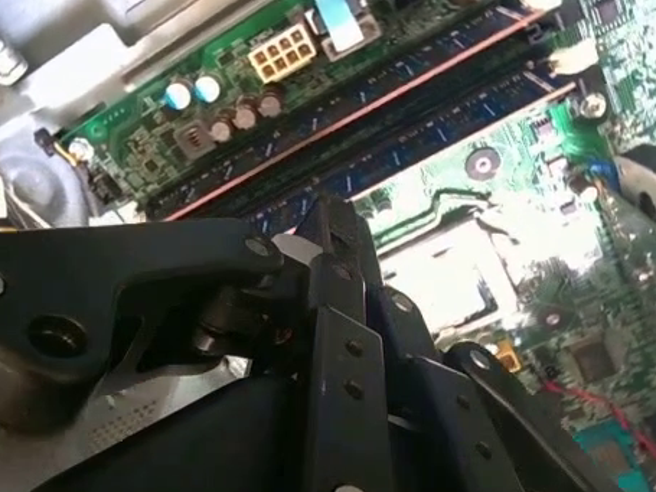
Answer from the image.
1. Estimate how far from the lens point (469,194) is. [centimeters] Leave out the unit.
20.5
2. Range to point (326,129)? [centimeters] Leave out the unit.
16.2
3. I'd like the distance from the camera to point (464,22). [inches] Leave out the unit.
6.7
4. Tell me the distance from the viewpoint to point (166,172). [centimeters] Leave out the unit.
20.0
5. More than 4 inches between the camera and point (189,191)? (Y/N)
Y
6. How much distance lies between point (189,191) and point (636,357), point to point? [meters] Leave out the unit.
0.195
